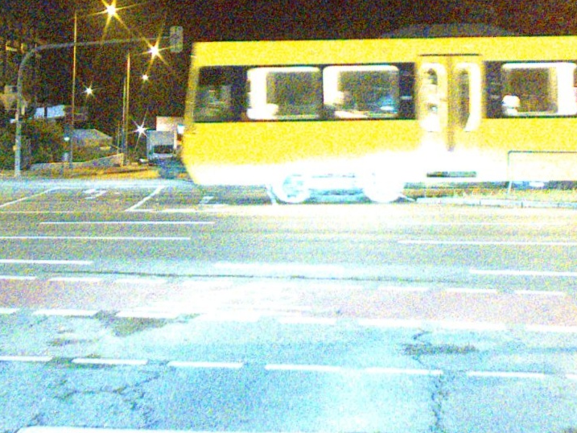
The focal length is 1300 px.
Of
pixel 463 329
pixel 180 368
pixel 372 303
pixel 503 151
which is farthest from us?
pixel 503 151

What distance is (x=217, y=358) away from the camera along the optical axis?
9.39 meters

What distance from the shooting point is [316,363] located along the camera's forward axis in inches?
360

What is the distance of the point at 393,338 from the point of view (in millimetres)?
10330

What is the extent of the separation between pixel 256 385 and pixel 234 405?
61cm

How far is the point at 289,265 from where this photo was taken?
630 inches

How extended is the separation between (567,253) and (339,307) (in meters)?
6.39

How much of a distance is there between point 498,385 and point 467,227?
13400 millimetres

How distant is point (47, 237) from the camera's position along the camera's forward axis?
20.3 meters

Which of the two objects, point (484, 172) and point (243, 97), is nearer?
point (484, 172)

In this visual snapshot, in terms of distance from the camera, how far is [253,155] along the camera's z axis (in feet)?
93.0

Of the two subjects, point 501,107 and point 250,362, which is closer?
point 250,362

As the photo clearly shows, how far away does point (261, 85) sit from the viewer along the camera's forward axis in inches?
1103

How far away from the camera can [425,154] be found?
28036mm

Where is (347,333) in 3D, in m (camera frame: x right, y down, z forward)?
(0.48, 0.91, 10.64)

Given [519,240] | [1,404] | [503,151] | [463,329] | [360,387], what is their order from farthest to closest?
[503,151]
[519,240]
[463,329]
[360,387]
[1,404]

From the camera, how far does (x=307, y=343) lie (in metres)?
10.00

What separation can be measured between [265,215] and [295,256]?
778 cm

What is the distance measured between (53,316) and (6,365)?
242 centimetres

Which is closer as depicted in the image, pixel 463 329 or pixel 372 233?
pixel 463 329

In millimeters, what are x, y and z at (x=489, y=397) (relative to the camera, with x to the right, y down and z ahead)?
(1242, 1068, 8048)

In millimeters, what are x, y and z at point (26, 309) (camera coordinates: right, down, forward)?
(-2317, 784, 11693)

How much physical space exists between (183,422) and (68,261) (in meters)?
9.26
